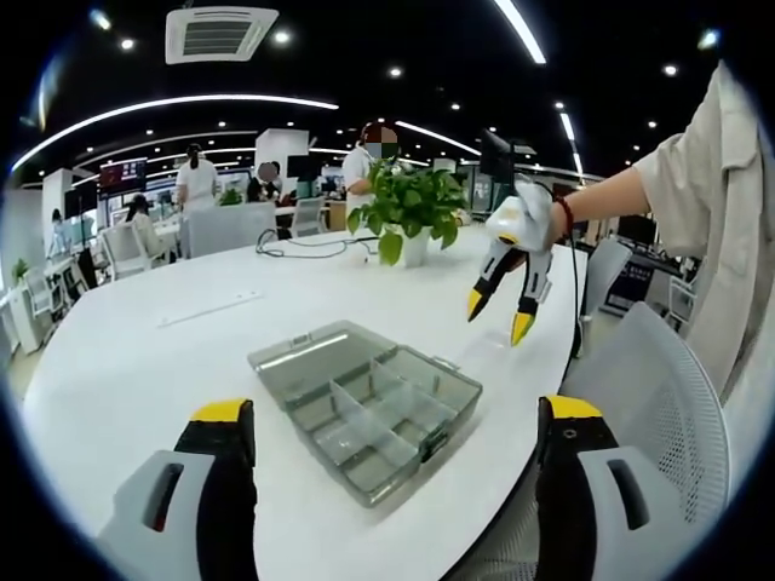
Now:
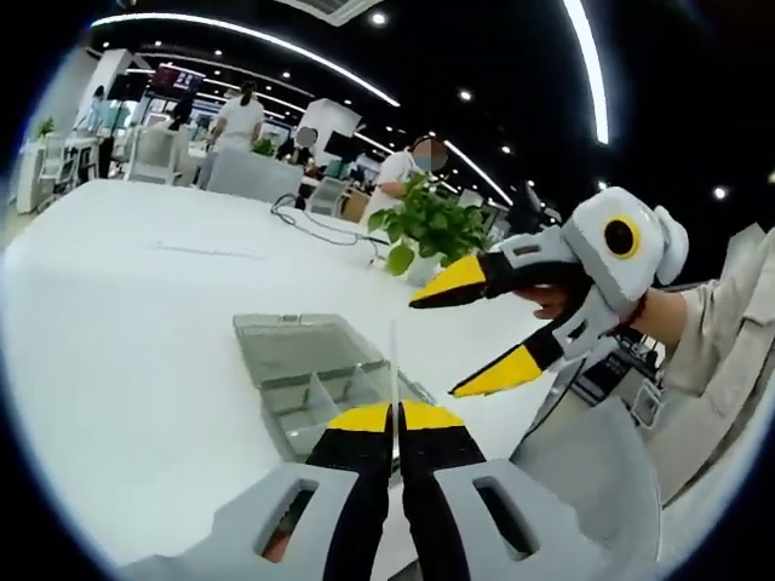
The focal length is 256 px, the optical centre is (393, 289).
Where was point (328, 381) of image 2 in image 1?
[351, 383]
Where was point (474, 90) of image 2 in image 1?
[402, 64]
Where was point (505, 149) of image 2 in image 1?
[455, 107]
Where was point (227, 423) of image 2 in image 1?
[269, 454]
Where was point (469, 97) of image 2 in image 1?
[399, 73]
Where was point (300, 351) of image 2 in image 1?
[317, 365]
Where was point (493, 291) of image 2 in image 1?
moved
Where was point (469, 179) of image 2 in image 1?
[434, 149]
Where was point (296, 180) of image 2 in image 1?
[270, 215]
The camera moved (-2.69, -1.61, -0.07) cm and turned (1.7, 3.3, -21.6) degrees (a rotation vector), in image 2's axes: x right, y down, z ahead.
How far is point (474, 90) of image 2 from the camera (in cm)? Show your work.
Match in image 1: (402, 64)
Lens distortion: too large to triangulate
Estimated depth: about 281.1 cm
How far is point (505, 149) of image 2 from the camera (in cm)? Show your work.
Match in image 1: (455, 107)
Lens distortion: too large to triangulate
Estimated depth: about 410.5 cm
